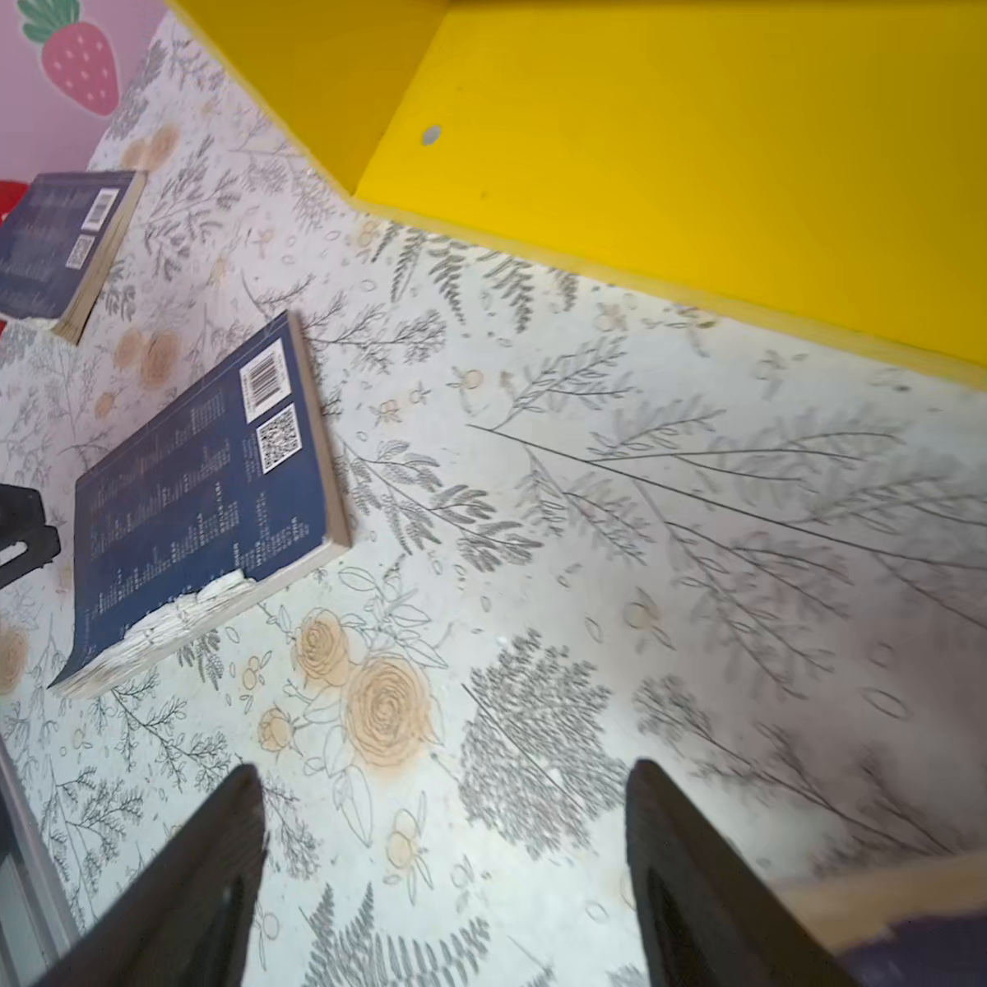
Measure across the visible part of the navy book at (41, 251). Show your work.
Real span ~ 13.2 cm
Opposite edges: (12, 320), (74, 173)
Span in the image = sqrt((74 - 12)**2 + (320 - 173)**2) = 160 px
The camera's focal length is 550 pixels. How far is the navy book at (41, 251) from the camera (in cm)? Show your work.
Distance from the camera = focal length * real span / span in the image = 550 * 13.2 / 160 = 45.4 cm
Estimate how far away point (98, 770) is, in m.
0.285
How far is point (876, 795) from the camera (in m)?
0.138
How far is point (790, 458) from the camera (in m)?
0.165
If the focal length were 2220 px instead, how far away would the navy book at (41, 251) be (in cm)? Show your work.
Distance from the camera = focal length * real span / span in the image = 2220 * 13.2 / 160 = 183.2 cm
